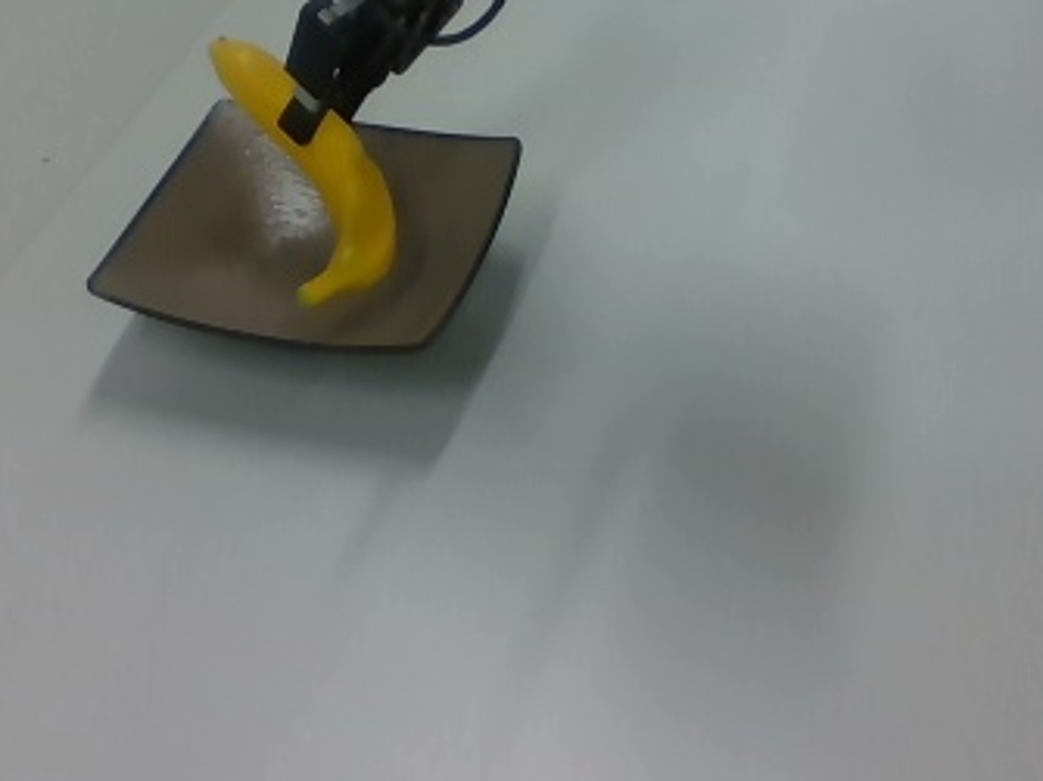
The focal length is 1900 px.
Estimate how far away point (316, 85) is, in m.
1.04
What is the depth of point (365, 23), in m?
1.04
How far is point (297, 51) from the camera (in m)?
1.04
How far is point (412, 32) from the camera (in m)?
1.08
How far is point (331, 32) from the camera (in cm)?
101.4
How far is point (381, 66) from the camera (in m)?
1.10
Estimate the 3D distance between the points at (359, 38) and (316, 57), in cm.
3.3
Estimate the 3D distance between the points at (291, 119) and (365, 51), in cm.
6.6
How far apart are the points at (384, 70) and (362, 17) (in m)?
0.08
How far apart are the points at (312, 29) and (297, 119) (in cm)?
7.8
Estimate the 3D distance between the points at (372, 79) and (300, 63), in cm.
6.6
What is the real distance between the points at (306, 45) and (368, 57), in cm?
4.1
